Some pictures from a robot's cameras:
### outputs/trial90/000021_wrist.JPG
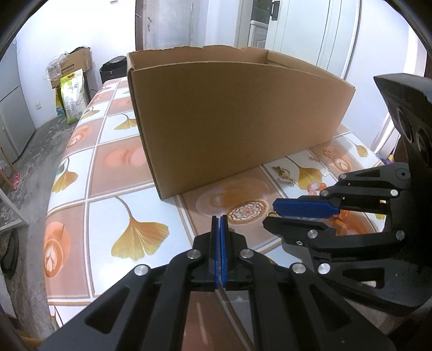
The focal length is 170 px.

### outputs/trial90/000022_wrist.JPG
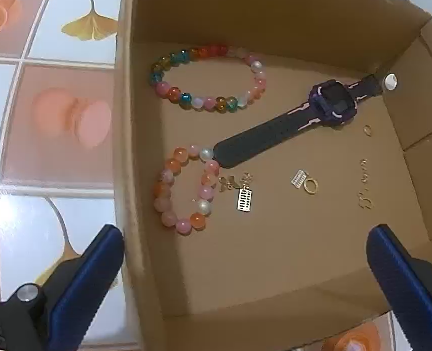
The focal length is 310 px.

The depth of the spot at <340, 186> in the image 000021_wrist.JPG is 108 mm.
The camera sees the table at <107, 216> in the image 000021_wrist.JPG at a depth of 123 mm.
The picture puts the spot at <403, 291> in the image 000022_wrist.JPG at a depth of 76 mm.
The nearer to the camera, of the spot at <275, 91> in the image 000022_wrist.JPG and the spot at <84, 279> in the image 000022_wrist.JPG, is the spot at <84, 279> in the image 000022_wrist.JPG.
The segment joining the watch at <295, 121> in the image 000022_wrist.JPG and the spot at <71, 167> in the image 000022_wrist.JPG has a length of 179 mm.
